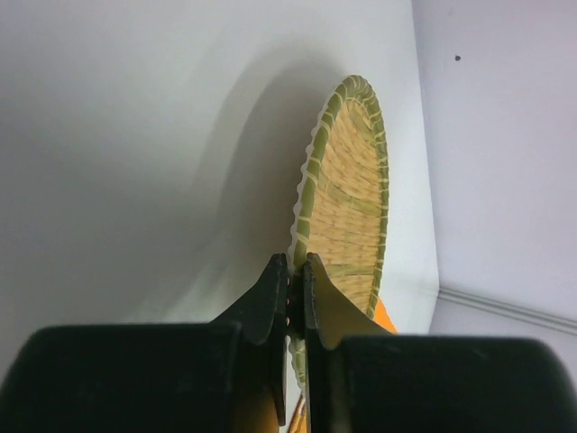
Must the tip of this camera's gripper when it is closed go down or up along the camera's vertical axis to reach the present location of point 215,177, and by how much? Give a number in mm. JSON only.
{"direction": "up", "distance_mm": 35}

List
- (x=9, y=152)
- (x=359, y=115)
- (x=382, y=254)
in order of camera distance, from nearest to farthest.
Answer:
1. (x=9, y=152)
2. (x=359, y=115)
3. (x=382, y=254)

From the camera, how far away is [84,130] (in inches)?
3.57

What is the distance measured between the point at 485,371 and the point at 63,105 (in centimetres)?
10.0

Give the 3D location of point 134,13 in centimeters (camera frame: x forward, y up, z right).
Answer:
(9.7, 5.6, -4.4)

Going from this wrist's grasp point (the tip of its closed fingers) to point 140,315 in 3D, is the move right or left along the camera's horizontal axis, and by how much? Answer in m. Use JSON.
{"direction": "left", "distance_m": 0.052}

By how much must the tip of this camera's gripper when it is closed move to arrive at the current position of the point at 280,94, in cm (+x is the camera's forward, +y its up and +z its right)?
(1.5, 7.6, -0.7)

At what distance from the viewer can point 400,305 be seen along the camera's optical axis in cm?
53.4

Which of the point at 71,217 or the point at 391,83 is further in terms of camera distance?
the point at 391,83

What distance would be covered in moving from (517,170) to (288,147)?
0.41 m

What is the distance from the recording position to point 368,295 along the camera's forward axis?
11.21 inches

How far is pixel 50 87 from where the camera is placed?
8.2cm

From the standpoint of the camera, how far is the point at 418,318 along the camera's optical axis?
75.5 centimetres

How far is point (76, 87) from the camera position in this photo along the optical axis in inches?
3.43

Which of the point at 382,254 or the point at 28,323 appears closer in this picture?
the point at 28,323

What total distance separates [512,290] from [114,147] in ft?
3.16

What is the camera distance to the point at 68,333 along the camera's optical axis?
0.109ft

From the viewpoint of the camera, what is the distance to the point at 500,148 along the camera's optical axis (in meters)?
0.44

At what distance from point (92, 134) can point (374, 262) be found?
236 millimetres

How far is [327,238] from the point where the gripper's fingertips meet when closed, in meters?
0.07

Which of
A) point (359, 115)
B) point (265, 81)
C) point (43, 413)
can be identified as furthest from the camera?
point (359, 115)

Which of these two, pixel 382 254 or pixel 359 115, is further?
pixel 382 254

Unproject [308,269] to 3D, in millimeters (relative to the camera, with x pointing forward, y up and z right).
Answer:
(120, -18, 5)

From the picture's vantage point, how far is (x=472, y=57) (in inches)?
13.43

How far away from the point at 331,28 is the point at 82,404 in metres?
0.21

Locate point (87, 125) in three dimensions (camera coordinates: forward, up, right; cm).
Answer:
(9.1, 2.4, -5.4)

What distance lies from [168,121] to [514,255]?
738mm
